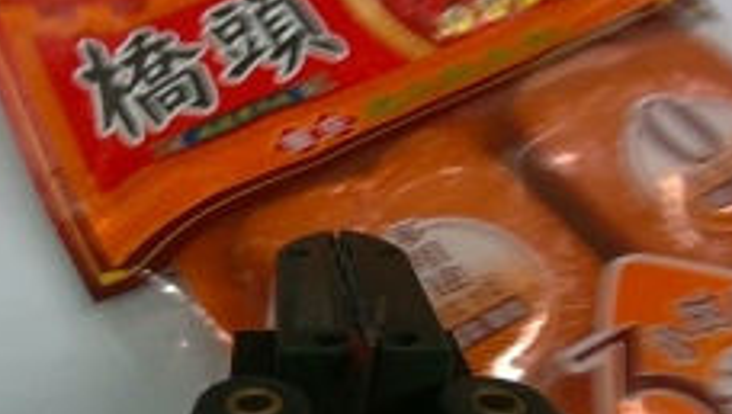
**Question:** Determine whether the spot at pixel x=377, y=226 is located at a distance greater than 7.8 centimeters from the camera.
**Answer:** yes

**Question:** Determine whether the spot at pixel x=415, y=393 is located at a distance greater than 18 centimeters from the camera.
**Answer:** no

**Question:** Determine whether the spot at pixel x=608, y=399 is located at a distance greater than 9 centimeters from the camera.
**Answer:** yes

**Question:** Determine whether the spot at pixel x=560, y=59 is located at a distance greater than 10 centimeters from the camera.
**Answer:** yes

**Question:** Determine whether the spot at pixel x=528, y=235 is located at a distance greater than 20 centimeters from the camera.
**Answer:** no

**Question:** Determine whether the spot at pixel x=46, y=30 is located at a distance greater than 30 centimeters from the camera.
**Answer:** no

